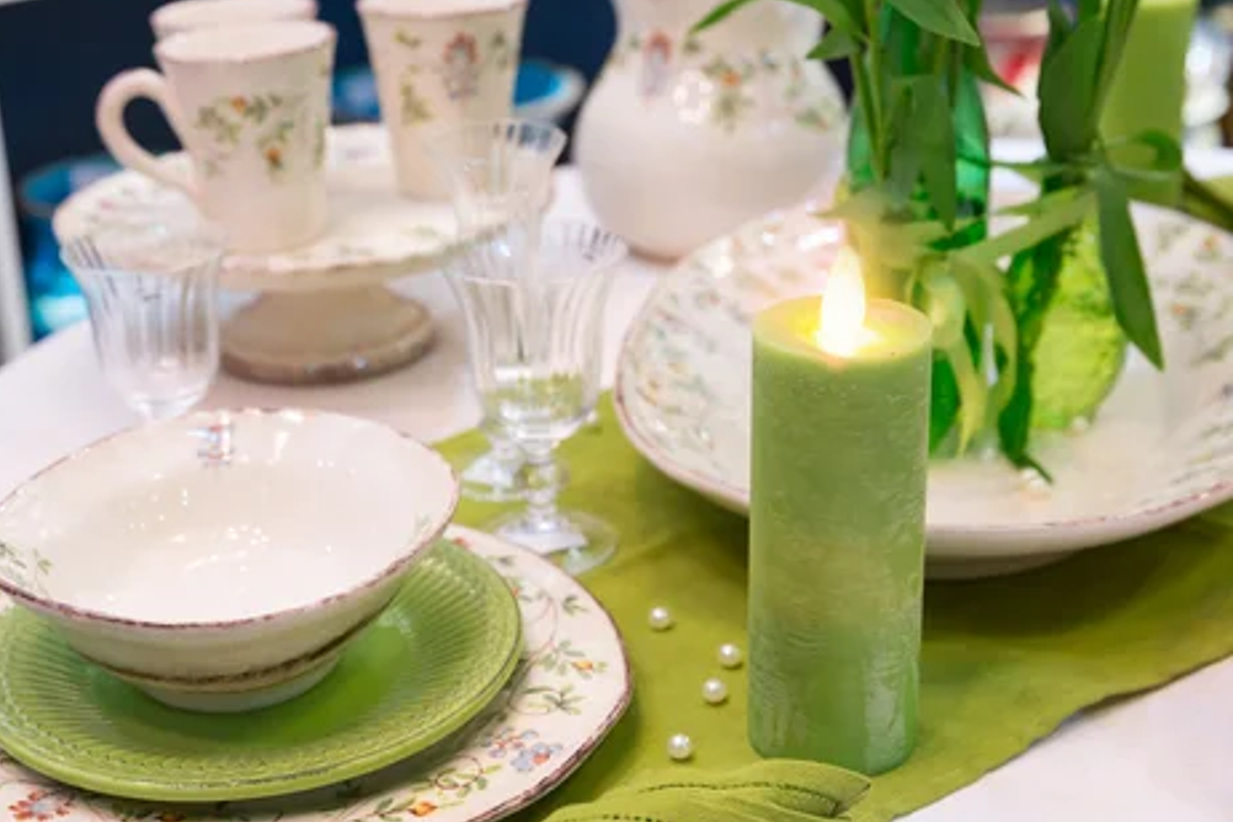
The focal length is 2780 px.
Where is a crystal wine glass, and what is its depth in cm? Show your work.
Pixel: (492, 204)
Edge pixels: (492, 500), (497, 121)
Apparent span = sqrt((497 - 492)^2 + (500 - 121)^2) = 379 px
Real span ≈ 18.7 cm
Distance from the camera = focal length * real span / apparent span = 2780 * 18.7 / 379 = 137.2 cm
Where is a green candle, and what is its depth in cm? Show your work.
Pixel: (836, 527)
Edge pixels: (831, 761), (847, 254)
Apparent span = sqrt((847 - 831)^2 + (761 - 254)^2) = 507 px
Real span ≈ 18.6 cm
Distance from the camera = focal length * real span / apparent span = 2780 * 18.6 / 507 = 102.0 cm
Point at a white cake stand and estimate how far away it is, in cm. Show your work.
Pixel: (310, 281)
Edge pixels: (54, 217), (423, 308)
Apparent span = sqrt((423 - 54)^2 + (308 - 217)^2) = 380 px
Real span ≈ 20.1 cm
Distance from the camera = focal length * real span / apparent span = 2780 * 20.1 / 380 = 147.0 cm
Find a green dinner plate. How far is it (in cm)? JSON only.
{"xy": [276, 740], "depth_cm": 106.0}
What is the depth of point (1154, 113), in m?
1.432
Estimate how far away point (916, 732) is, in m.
1.067
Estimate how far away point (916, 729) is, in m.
1.067
